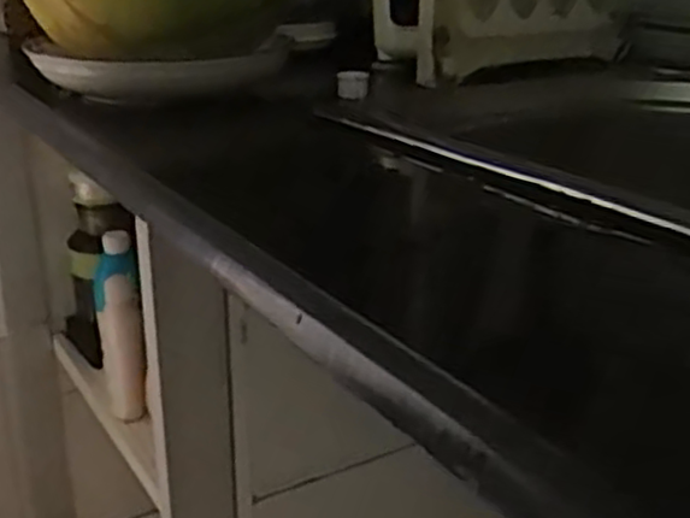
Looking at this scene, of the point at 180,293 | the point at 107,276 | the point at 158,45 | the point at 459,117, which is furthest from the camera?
the point at 107,276

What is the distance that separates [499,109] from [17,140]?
0.675 metres

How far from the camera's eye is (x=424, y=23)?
2.363 ft

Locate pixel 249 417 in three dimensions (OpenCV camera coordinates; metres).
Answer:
(-0.074, 0.123, 0.645)

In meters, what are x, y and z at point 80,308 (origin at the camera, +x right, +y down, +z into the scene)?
(-0.368, 0.069, 1.149)

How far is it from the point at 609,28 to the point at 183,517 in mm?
607

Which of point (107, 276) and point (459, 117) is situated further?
point (107, 276)

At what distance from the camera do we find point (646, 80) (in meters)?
0.761

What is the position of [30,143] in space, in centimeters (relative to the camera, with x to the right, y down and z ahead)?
(-40.4, -14.8, 106.4)

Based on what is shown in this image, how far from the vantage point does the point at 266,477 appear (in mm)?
667

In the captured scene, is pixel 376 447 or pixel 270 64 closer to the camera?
pixel 270 64

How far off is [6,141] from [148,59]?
1.955 feet

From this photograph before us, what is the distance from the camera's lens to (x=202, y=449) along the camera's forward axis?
26.18 inches

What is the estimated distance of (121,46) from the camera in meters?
0.552

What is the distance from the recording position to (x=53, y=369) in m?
1.180

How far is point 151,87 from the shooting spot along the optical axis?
578 millimetres

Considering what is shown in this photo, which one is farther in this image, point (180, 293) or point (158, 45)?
point (180, 293)

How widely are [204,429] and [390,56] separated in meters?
0.388

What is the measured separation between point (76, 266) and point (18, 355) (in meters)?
0.161

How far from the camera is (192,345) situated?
62.9 centimetres

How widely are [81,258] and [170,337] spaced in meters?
0.528

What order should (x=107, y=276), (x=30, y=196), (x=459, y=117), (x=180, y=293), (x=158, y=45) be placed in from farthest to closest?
(x=30, y=196)
(x=107, y=276)
(x=459, y=117)
(x=180, y=293)
(x=158, y=45)

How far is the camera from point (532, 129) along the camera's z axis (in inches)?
26.43
